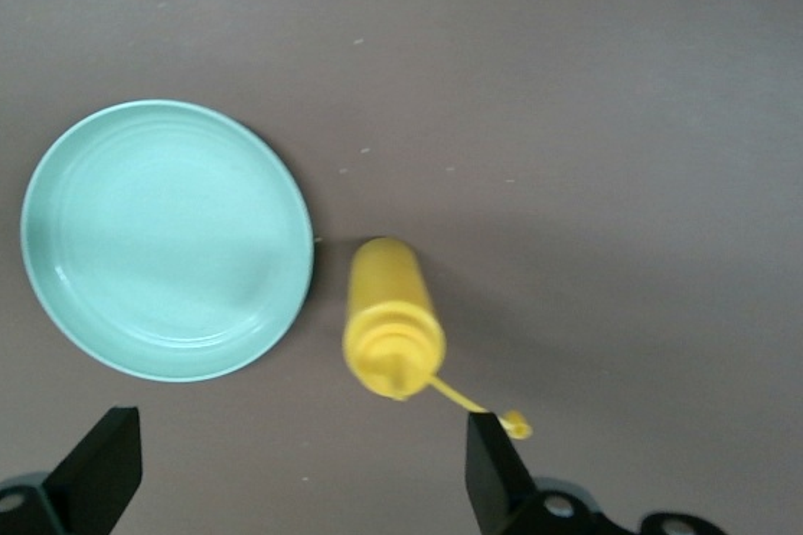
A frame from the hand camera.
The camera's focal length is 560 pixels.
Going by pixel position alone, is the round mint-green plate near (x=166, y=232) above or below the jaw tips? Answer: above
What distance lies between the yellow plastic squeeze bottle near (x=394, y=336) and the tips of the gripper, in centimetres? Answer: approximately 10.3 centimeters
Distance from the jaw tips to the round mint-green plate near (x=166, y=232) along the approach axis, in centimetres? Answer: approximately 23.9 centimeters
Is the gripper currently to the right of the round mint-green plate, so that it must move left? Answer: yes
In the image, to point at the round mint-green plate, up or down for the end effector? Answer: up
